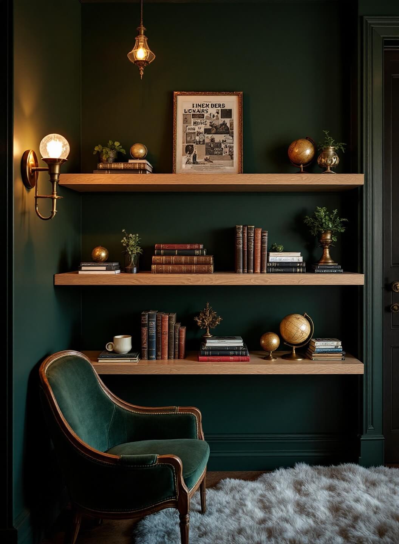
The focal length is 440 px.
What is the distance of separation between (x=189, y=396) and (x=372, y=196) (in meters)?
1.71

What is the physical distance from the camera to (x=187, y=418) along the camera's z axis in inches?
90.6

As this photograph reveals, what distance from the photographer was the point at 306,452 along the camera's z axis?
2840 millimetres

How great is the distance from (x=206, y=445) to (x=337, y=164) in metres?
1.90

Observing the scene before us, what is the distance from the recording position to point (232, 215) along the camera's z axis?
2.86 metres

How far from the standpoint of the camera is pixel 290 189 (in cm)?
273

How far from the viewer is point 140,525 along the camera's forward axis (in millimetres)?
2148

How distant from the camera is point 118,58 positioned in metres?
2.81

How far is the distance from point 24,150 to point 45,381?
1050 mm

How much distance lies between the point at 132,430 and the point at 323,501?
42.8 inches

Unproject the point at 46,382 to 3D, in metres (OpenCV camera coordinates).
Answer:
(-0.68, 0.49, 1.93)

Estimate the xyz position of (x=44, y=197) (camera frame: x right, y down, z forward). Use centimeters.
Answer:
(-73, -35, 205)

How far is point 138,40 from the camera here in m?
2.13

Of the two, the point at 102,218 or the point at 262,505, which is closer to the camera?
the point at 262,505

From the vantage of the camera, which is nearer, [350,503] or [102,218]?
[350,503]

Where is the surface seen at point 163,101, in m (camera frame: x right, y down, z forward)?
(-0.24, -1.11, 2.83)

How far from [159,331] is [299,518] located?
1220 millimetres

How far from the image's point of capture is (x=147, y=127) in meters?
2.84

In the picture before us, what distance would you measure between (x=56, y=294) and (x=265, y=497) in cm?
160

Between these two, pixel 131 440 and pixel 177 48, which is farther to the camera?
pixel 177 48

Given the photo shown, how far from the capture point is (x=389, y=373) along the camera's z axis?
287 cm
